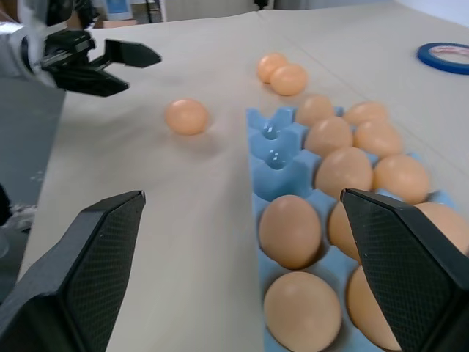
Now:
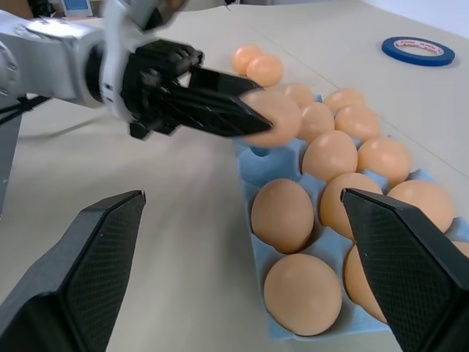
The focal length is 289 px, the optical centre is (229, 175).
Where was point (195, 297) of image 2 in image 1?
[201, 304]
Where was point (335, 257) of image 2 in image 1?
[338, 277]
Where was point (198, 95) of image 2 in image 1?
moved
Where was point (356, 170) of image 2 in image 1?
[370, 189]
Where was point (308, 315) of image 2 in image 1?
[304, 334]
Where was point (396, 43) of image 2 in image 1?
[433, 50]
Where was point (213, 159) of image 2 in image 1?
[230, 169]
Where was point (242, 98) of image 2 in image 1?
moved
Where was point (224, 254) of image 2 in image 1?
[233, 264]
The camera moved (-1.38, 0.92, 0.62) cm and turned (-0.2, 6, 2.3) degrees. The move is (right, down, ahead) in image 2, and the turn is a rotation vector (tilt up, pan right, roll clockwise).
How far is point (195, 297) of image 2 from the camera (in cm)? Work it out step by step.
In image 1: (201, 304)
Lens distortion: small
Without the rotation = (201, 304) rotated by (0.2, -6, -2.3) degrees = (175, 306)
Parallax in x = 175 - 195 = -20 px
Pixels from centre = 175 - 229 = -54 px
Depth = (focal length · move right - pixels from centre · move ahead) / parallax = (289 · (-1.38) - (-54) · 0.62) / (-20) = (-398.82 - (-33.48)) / (-20) = -365.34 / (-20) = 18.3 cm
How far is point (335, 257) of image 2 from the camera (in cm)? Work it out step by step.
In image 1: (338, 277)
Lens distortion: small
Without the rotation = (338, 277) rotated by (0.2, -6, -2.3) degrees = (308, 269)
Parallax in x = 308 - 335 = -27 px
Pixels from centre = 308 - 229 = 79 px
Depth = (focal length · move right - pixels from centre · move ahead) / parallax = (289 · (-1.38) - 79 · 0.62) / (-27) = (-398.82 - 48.98) / (-27) = -447.8 / (-27) = 16.6 cm
